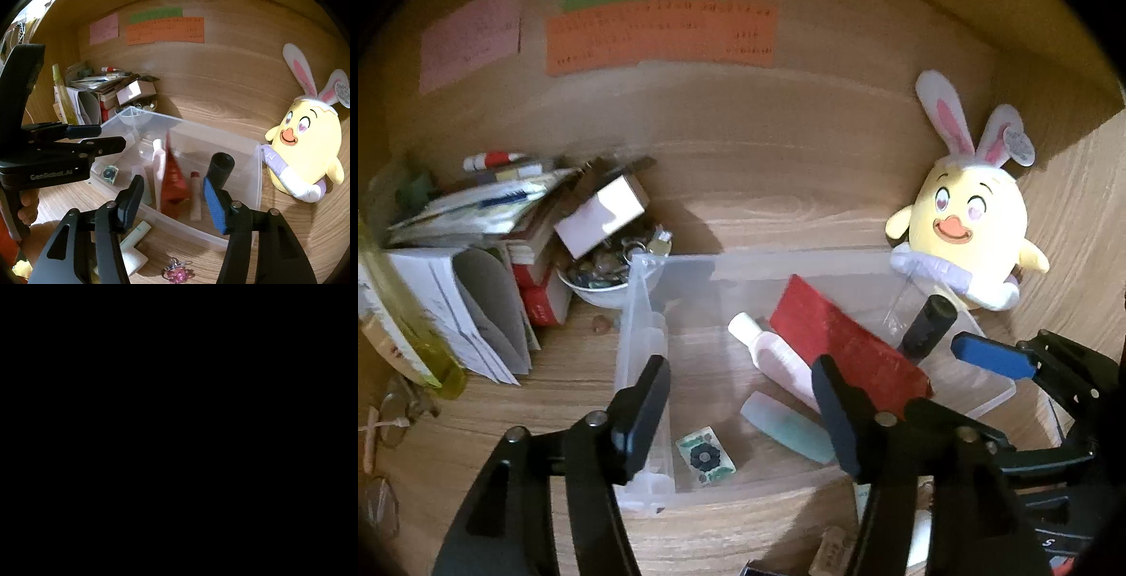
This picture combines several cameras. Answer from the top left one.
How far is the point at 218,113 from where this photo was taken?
0.998ft

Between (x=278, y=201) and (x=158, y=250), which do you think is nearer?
(x=158, y=250)

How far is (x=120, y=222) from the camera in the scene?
63 millimetres

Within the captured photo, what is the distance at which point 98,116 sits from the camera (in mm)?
313

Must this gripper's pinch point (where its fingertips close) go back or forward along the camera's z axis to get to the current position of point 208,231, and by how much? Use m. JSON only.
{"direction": "forward", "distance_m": 0.026}

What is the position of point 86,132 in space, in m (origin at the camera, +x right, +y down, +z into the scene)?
(-0.120, -0.017, 0.160)

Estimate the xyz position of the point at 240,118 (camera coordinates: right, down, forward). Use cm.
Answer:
(15.8, -6.2, 28.6)

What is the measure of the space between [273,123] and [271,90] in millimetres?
80

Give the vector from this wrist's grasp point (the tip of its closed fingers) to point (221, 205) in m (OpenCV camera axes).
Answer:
(0.030, 0.001, -0.054)

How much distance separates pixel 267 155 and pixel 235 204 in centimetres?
15.2

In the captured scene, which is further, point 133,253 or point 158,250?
point 158,250

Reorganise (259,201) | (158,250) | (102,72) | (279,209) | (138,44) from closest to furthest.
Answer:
(259,201), (158,250), (279,209), (138,44), (102,72)

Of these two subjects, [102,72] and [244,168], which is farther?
[102,72]

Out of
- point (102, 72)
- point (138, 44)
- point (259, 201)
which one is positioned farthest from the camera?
point (102, 72)

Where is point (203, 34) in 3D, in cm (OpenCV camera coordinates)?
(6.3, -22.9, 20.6)

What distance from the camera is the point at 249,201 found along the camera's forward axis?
13.3cm

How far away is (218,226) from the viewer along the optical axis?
6.9 cm

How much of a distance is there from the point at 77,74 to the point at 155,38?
30.0 centimetres

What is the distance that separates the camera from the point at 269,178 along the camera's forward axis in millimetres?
215

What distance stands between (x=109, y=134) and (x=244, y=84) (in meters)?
0.29

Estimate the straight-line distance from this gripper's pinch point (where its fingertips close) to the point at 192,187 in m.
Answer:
0.09

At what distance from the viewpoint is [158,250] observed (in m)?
0.14

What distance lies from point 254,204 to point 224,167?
55 millimetres

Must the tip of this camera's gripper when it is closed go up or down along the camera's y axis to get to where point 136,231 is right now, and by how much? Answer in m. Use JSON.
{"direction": "down", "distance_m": 0.075}

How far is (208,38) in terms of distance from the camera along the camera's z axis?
0.21m

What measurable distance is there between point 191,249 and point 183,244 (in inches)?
0.50

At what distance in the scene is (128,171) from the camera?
23.7 cm
